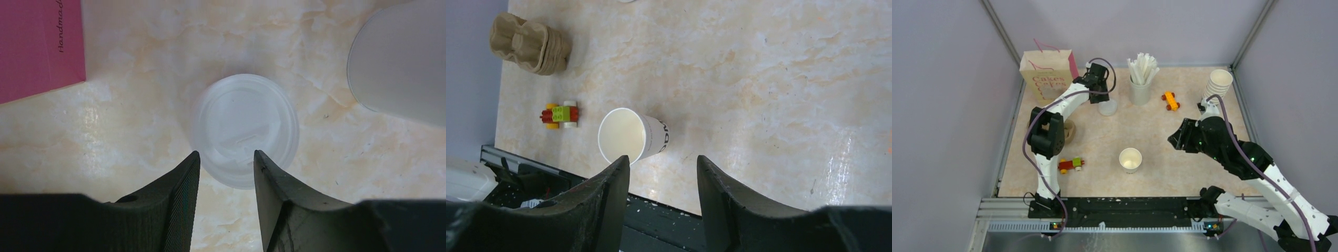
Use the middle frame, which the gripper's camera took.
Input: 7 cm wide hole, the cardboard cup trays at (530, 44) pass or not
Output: no
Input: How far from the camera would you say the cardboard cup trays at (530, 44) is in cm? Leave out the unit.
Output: 51.6
